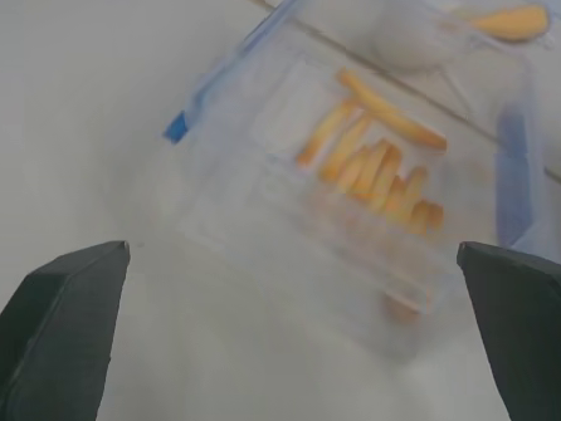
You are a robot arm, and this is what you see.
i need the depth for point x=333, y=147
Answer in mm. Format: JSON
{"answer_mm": 288}
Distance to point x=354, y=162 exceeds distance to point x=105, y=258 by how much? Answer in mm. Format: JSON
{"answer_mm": 195}
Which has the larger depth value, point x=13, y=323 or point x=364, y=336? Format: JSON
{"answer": "point x=364, y=336"}
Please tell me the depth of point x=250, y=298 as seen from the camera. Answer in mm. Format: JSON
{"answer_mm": 206}
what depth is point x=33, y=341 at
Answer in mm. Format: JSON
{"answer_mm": 61}
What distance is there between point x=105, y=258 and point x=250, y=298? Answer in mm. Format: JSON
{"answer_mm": 123}
